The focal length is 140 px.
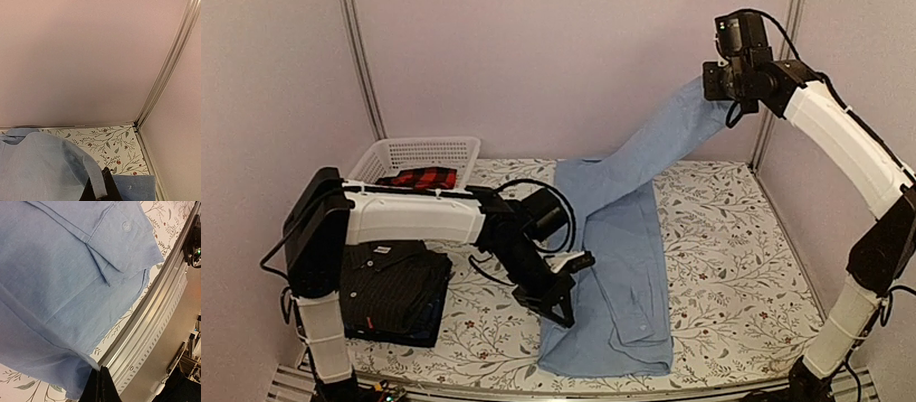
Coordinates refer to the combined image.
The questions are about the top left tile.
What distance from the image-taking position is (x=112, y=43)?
35.8 cm

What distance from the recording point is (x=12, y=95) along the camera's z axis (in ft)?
1.33

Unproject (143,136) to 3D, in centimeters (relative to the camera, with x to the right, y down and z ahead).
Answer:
(18.3, 15.6, 58.5)

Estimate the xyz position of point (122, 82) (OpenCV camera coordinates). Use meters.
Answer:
(0.072, -0.060, 0.465)

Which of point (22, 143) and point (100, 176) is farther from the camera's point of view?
point (22, 143)

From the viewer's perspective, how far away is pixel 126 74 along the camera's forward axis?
1.456 ft

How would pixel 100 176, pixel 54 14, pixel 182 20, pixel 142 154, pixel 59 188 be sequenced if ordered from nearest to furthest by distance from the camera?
1. pixel 100 176
2. pixel 54 14
3. pixel 182 20
4. pixel 59 188
5. pixel 142 154

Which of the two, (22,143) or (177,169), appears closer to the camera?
(177,169)

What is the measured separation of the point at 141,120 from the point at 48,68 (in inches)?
17.67

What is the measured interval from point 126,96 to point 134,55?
0.538 feet

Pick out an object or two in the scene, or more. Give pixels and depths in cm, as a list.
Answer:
- cloth (35, 167): 39.5 cm

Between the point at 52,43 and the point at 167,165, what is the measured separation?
1.762 feet

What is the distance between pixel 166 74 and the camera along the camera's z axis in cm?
44.4

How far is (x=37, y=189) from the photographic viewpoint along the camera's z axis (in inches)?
14.08

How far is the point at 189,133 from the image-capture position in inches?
14.19

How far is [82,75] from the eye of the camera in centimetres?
41.5

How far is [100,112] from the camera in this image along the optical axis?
0.55 metres

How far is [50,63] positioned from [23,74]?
90 millimetres
